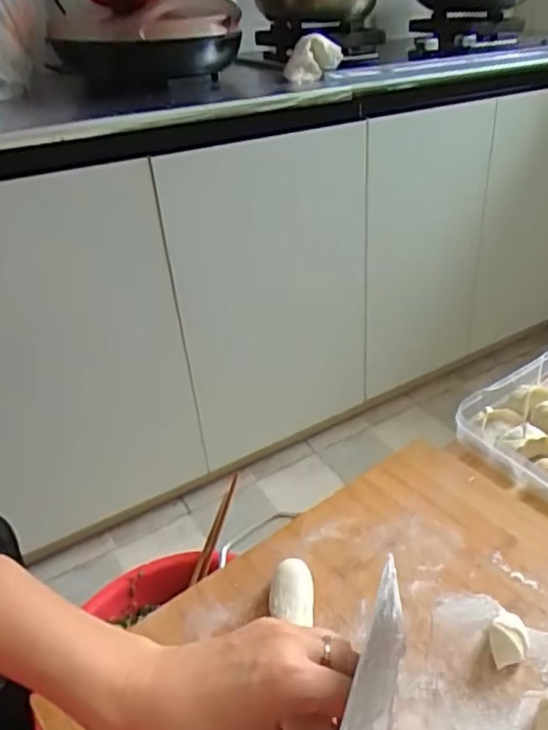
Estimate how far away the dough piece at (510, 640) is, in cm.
36.7
